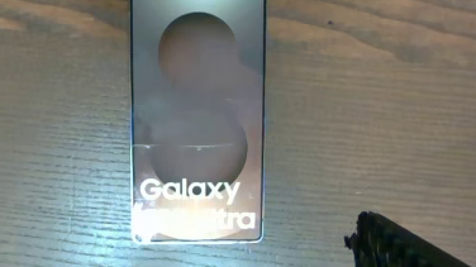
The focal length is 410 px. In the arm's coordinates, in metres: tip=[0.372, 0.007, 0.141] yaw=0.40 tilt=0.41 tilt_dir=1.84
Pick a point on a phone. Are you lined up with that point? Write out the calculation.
Phone: pixel (198, 0)
Where the gripper would land: (162, 135)
Gap right in the image ≈ 0.019 m
Gap up in the image ≈ 0.077 m
Image right, in the arm's axes = (cos(yaw), sin(yaw)) = (cos(0.40), sin(0.40)) = (0.921, 0.389)
Image up, in the arm's axes = (-sin(yaw), cos(yaw)) = (-0.389, 0.921)
Move = gap right * image right + gap up * image up = 0.019 * (0.921, 0.389) + 0.077 * (-0.389, 0.921) = (-0.012, 0.078) m
Target = tip + move = (0.372, 0.007) + (-0.012, 0.078) = (0.360, 0.085) m
Length of the move = sqrt((-0.012)^2 + 0.078^2) = 0.079 m
Lined up (within 0.02 m)? 0.079 >= 0.02, so no
